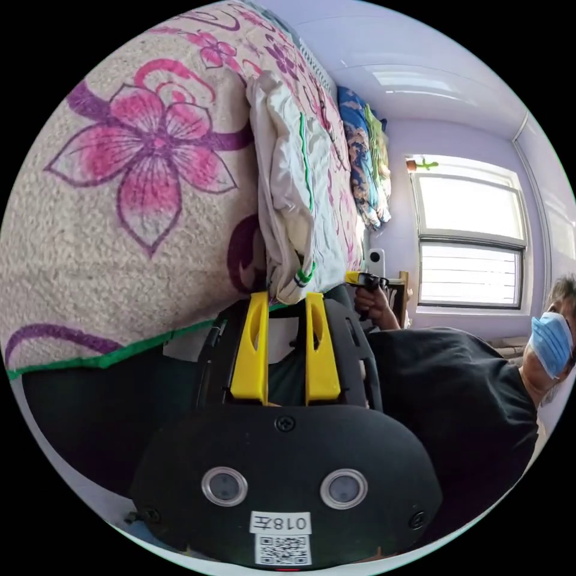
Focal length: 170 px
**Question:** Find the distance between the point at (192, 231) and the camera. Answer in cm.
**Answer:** 10.4 centimeters

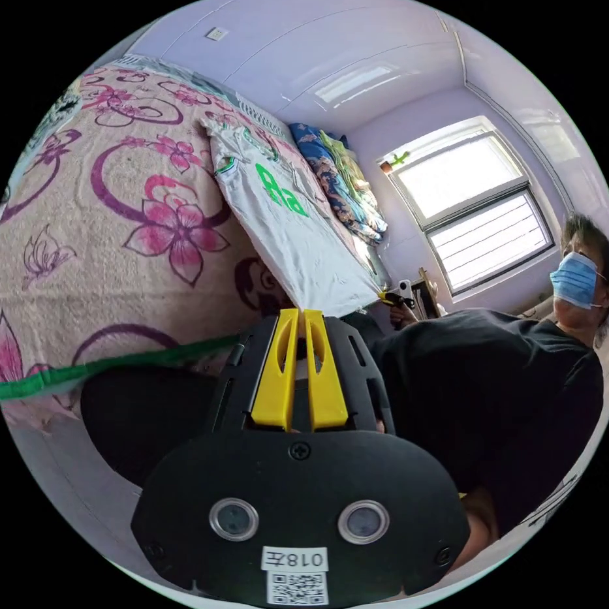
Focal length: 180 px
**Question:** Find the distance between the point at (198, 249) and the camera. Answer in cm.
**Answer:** 20.6 centimeters

